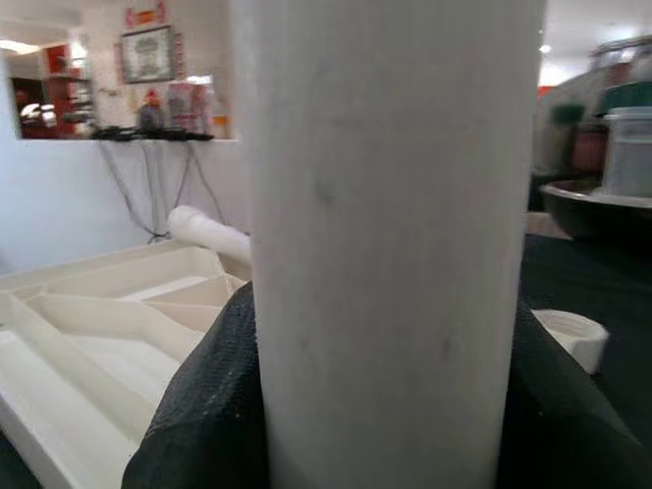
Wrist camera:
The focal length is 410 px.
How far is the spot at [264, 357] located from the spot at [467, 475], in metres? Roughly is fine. 0.03 m.
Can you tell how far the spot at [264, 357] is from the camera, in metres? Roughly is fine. 0.06 m.
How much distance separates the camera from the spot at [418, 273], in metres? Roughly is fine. 0.05 m.
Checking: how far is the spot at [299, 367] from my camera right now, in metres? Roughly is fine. 0.05 m.
